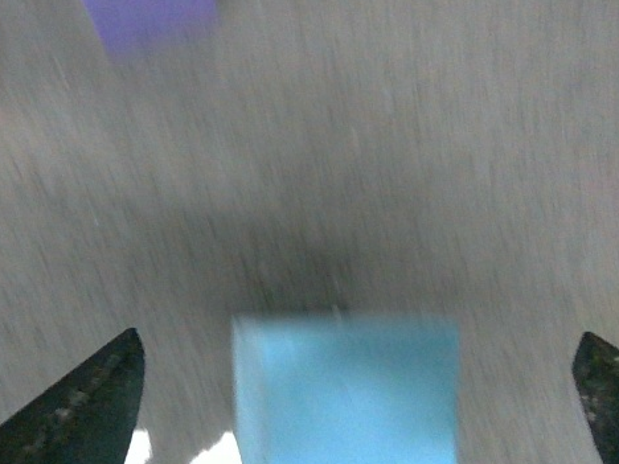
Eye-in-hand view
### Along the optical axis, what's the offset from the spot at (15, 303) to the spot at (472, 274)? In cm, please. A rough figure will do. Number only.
5

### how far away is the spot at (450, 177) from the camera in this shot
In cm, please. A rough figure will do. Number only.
30

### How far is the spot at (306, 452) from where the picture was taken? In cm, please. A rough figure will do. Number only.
14

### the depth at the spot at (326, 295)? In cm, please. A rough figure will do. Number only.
27

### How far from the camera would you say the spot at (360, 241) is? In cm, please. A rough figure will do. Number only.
28

